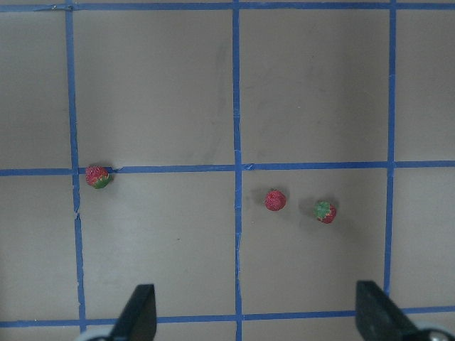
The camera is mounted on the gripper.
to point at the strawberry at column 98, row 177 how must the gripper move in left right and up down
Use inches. 7.9 to the left; 0.7 up
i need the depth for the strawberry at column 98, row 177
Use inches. 18.4
